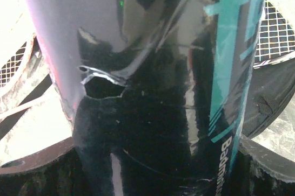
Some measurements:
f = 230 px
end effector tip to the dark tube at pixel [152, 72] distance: 3.7 inches
